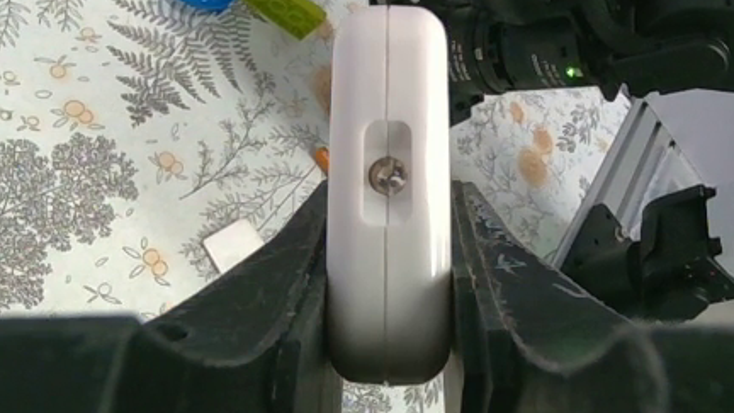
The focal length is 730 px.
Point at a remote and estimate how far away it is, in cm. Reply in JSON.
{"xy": [389, 148], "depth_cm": 10.0}
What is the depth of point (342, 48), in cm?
10.5
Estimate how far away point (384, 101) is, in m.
0.101
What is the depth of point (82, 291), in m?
0.379
